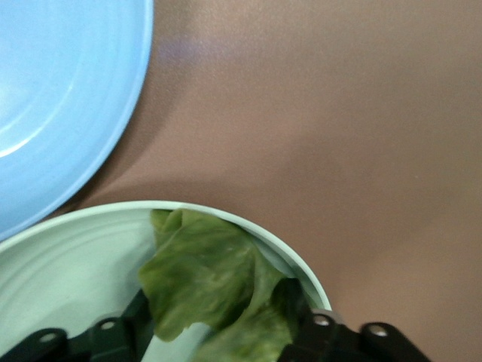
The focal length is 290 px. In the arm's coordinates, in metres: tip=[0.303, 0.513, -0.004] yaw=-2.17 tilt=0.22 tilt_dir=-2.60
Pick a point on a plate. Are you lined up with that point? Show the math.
Plate: at (74, 56)
Where the gripper would land: (223, 288)
Gap right in the image ≈ -0.060 m
Gap up in the image ≈ 0.119 m
Image right, in the arm's axes = (cos(yaw), sin(yaw)) = (cos(-2.17), sin(-2.17)) = (-0.564, -0.826)
Image up, in the arm's axes = (-sin(yaw), cos(yaw)) = (0.826, -0.564)
Move = gap right × image right + gap up × image up = -0.060 × (-0.564, -0.826) + 0.119 × (0.826, -0.564) = (0.132, -0.018) m
New position = tip + move = (0.303, 0.513) + (0.132, -0.018) = (0.435, 0.495) m
Distance to move = √(0.132² + (-0.018)²) = 0.133 m
Lined up (within 0.02 m)? 0.133 ≥ 0.02, so no
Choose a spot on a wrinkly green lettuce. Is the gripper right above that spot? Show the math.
Wrinkly green lettuce: at (208, 275)
Where the gripper would land: (223, 288)
Gap right in the image ≈ -0.011 m
Gap up in the image ≈ 0.024 m
Image right, in the arm's axes = (cos(yaw), sin(yaw)) = (cos(-2.17), sin(-2.17)) = (-0.564, -0.826)
Image up, in the arm's axes = (-sin(yaw), cos(yaw)) = (0.826, -0.564)
Move = gap right × image right + gap up × image up = -0.011 × (-0.564, -0.826) + 0.024 × (0.826, -0.564) = (0.026, -0.004) m
New position = tip + move = (0.303, 0.513) + (0.026, -0.004) = (0.329, 0.509) m
Distance to move = √(0.026² + (-0.004)²) = 0.026 m
Lined up (within 0.02 m)? 0.026 ≥ 0.02, so no
